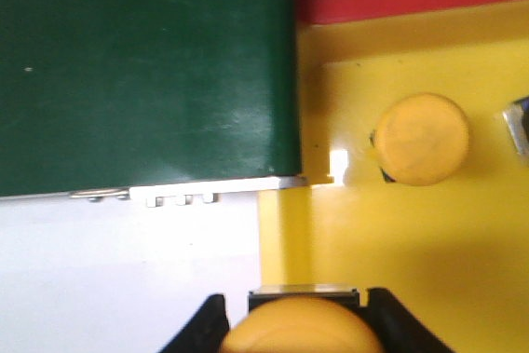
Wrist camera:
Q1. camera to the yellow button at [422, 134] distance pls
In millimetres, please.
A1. Around 185mm

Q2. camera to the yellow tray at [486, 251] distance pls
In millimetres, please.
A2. Around 255mm

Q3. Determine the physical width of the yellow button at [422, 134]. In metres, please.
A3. Around 0.037m

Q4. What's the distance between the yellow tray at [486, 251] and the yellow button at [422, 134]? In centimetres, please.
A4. Around 10.4cm

